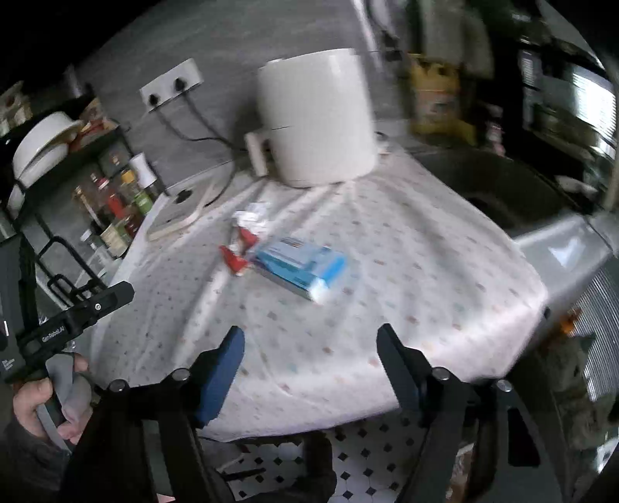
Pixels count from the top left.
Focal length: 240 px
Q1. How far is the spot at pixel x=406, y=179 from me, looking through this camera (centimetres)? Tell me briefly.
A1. The depth of the spot at pixel x=406, y=179 is 38.0 cm.

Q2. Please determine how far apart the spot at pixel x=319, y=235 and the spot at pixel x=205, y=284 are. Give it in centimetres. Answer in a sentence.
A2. From the spot at pixel x=319, y=235 to the spot at pixel x=205, y=284 it is 18.2 cm.

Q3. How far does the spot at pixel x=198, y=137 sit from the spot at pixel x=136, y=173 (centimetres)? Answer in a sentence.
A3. In the real scene, the spot at pixel x=136, y=173 and the spot at pixel x=198, y=137 are separated by 20.5 cm, point to point.

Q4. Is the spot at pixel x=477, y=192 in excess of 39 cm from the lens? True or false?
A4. True

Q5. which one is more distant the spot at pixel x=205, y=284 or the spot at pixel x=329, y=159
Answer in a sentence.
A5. Between the spot at pixel x=205, y=284 and the spot at pixel x=329, y=159, the greater distance from the camera belongs to the spot at pixel x=329, y=159.

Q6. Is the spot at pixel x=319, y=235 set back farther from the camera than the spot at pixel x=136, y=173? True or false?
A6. False

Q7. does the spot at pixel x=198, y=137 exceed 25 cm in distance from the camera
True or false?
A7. True

